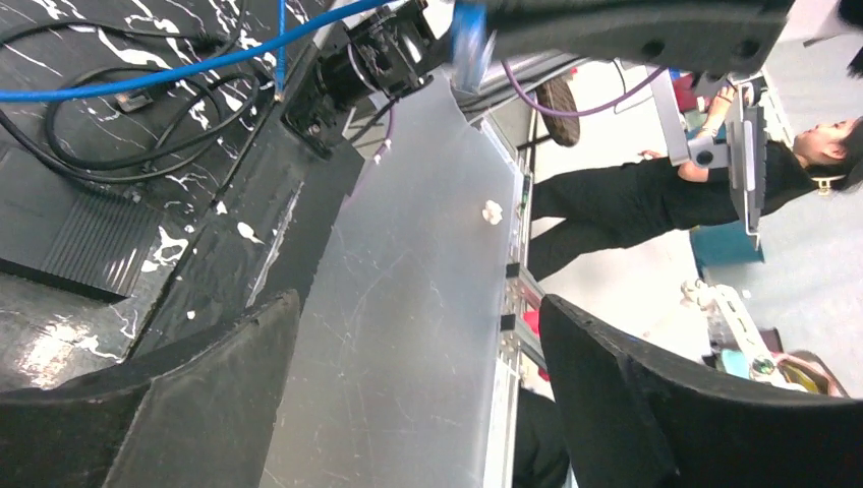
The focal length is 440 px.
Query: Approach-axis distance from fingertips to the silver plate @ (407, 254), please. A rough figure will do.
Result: 0.29 metres
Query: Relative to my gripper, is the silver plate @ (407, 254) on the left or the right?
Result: left
